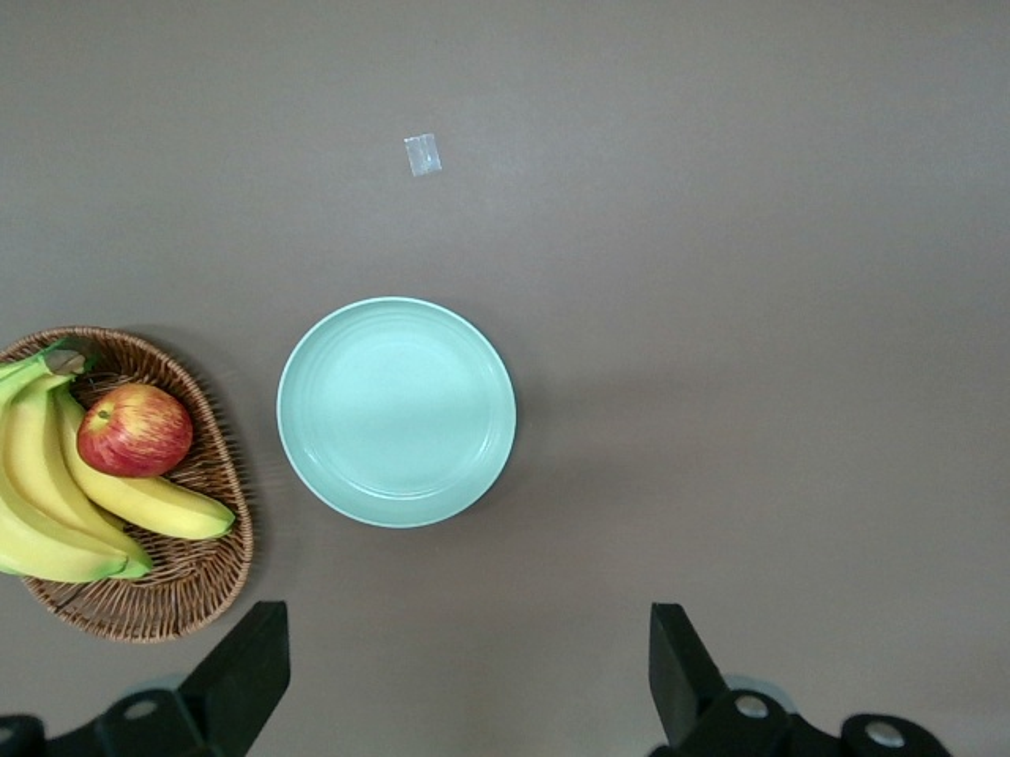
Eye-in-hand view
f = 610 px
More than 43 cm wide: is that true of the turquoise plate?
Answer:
No
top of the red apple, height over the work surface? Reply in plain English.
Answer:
It reaches 8 cm.
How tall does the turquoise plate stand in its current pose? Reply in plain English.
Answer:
It stands 2 cm high.
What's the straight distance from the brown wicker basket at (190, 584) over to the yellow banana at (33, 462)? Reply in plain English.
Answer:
That's roughly 16 cm.
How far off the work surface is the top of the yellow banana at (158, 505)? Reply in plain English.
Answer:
Its top is 5 cm up.
